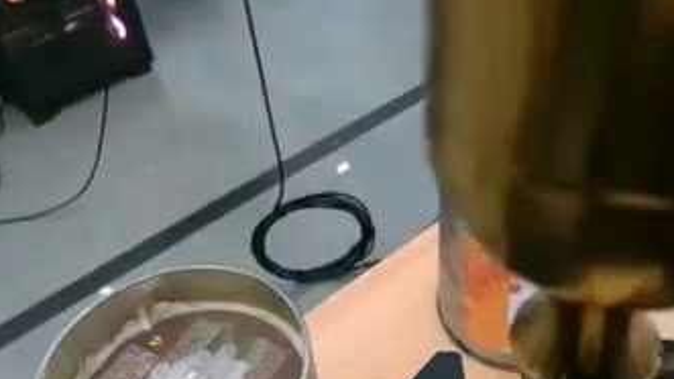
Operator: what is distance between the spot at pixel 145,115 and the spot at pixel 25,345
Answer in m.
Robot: 0.93m
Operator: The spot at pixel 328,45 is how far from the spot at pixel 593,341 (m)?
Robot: 2.55m
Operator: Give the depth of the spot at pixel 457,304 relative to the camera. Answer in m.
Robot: 0.27m
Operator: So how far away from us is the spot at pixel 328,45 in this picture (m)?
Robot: 2.55m
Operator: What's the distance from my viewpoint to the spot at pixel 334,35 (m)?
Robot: 2.62m
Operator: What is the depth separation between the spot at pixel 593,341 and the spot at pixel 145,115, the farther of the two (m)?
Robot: 2.26m
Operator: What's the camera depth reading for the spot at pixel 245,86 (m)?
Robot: 2.40m
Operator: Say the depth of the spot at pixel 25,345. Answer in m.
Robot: 1.62m
